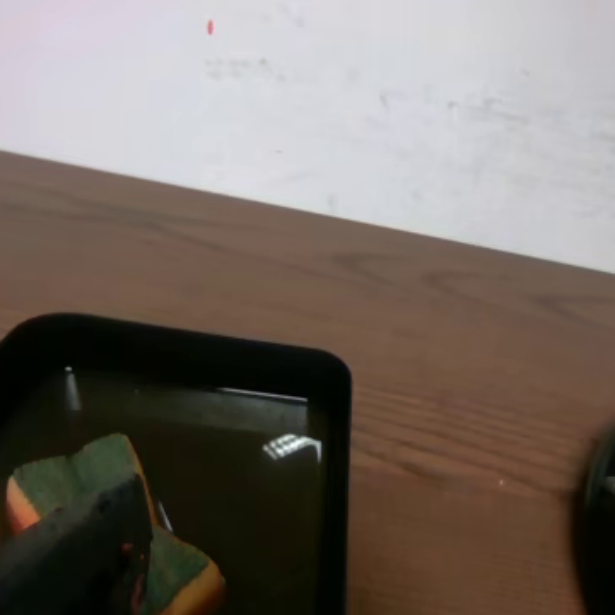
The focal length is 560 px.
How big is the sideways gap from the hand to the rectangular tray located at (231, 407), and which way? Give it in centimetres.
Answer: 8.3 centimetres left
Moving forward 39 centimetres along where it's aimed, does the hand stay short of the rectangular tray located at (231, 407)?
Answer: no
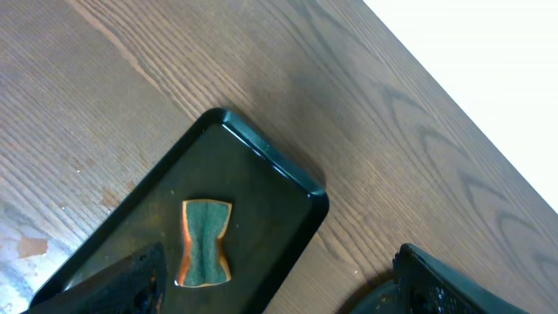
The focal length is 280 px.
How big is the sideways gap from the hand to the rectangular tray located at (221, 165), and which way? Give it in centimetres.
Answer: 7.4 centimetres left
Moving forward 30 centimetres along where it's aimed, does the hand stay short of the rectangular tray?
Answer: no
